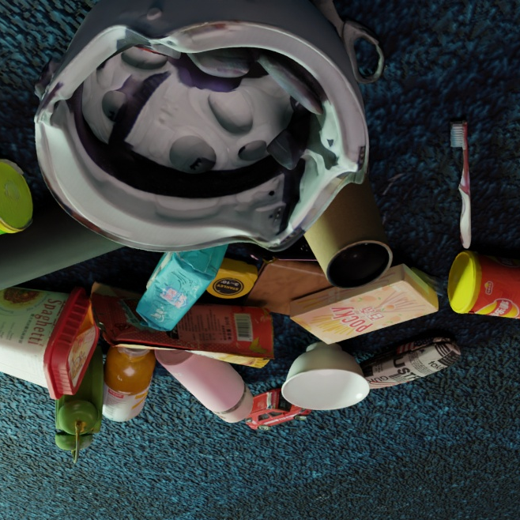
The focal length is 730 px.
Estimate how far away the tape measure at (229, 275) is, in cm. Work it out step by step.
Edge pixels: (241, 260), (222, 299)
Actual span ~ 4.9 cm
Apparent span = sqrt((241 - 222)**2 + (299 - 260)**2) = 43 px
Depth = focal length * actual span / apparent span = 730 * 4.9 / 43 = 83.2 cm
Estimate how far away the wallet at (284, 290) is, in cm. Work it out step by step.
Edge pixels: (252, 287), (331, 287)
Actual span ~ 9.4 cm
Apparent span = 331 - 252 = 79 px
Depth = focal length * actual span / apparent span = 730 * 9.4 / 79 = 86.9 cm
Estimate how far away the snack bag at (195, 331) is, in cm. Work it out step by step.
Edge pixels: (93, 312), (273, 340)
Actual span ~ 21.3 cm
Apparent span = sqrt((273 - 93)**2 + (340 - 312)**2) = 182 px
Depth = focal length * actual span / apparent span = 730 * 21.3 / 182 = 85.4 cm
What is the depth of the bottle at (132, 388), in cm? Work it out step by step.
Edge pixels: (125, 347), (125, 421)
Actual span ~ 10.1 cm
Apparent span = 421 - 347 = 74 px
Depth = focal length * actual span / apparent span = 730 * 10.1 / 74 = 99.6 cm
